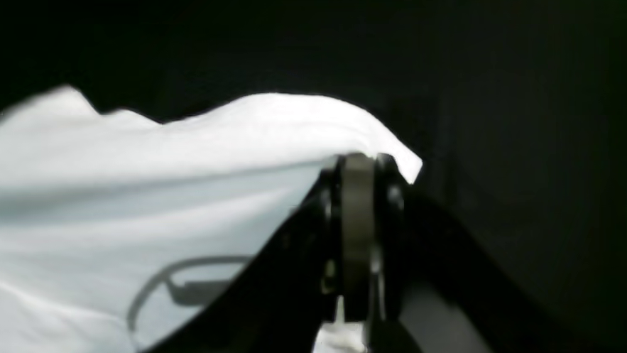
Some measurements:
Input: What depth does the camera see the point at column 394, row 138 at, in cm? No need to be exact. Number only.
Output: 29
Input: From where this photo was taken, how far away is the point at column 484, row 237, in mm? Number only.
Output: 275
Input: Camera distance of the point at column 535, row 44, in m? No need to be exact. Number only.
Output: 0.31
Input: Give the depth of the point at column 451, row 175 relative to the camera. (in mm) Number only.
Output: 285
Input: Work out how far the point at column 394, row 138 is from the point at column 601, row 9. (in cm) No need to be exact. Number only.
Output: 23
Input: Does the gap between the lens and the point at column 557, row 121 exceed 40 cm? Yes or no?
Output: no
